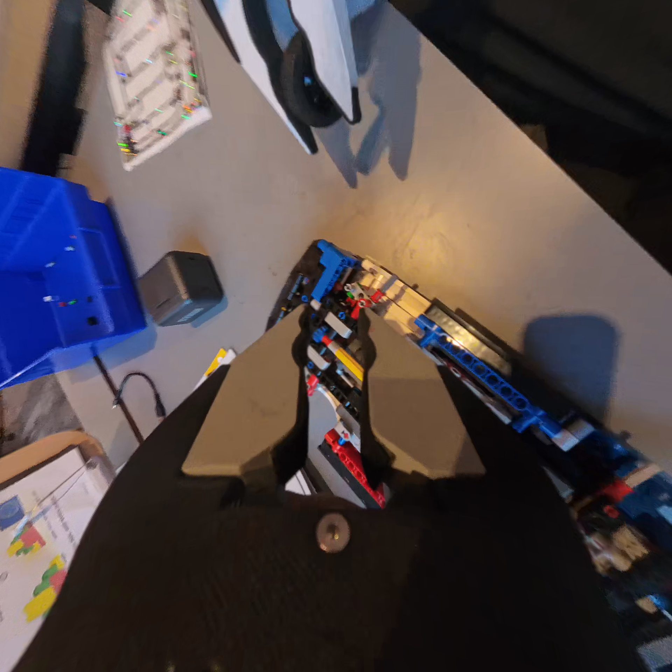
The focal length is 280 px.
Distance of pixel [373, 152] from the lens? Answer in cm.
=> About 22.4 centimetres.
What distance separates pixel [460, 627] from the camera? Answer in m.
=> About 0.040 metres.
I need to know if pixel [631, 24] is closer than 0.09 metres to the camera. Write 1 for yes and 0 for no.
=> 0
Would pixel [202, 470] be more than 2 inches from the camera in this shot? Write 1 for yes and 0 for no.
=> 1
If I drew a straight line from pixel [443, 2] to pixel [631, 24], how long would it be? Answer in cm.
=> About 17.4 centimetres.
